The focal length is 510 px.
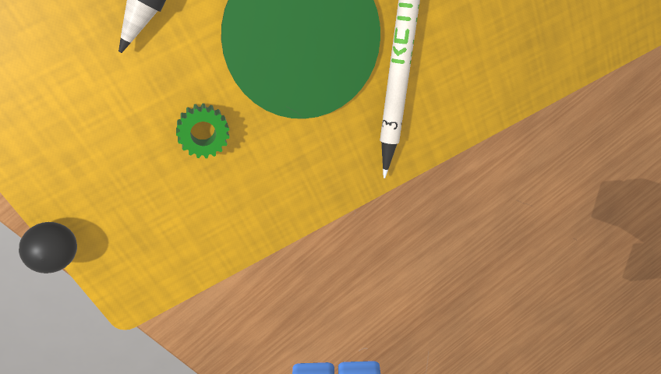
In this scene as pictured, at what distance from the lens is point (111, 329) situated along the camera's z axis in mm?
1186

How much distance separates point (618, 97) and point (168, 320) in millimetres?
353

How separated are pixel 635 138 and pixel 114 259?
381 mm

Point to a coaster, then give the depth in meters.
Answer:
[300, 52], 0.291 meters

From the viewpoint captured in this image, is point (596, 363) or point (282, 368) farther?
point (596, 363)

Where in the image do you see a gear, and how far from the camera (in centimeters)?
(202, 144), 28.9 centimeters

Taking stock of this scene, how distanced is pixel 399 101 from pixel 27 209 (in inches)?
8.80

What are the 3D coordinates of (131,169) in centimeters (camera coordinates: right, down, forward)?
(-11.5, -1.0, 29.3)

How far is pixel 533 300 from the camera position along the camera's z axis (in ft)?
1.380

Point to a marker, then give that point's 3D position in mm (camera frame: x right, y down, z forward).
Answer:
[398,78], at (41, -65, 305)

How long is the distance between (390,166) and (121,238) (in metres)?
0.175

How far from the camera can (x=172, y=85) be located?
0.283m

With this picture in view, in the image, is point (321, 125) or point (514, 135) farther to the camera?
point (514, 135)

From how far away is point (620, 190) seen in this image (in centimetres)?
40.3

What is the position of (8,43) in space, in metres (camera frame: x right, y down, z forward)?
(-0.161, -0.072, 0.255)

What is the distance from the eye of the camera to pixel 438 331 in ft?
1.327

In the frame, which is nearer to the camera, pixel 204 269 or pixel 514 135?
pixel 204 269

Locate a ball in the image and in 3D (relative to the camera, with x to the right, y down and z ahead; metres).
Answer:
(47, 247), at (-0.150, 0.032, 0.270)

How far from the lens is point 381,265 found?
0.366 meters

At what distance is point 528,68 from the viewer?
34.0 cm

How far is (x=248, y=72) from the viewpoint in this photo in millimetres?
287
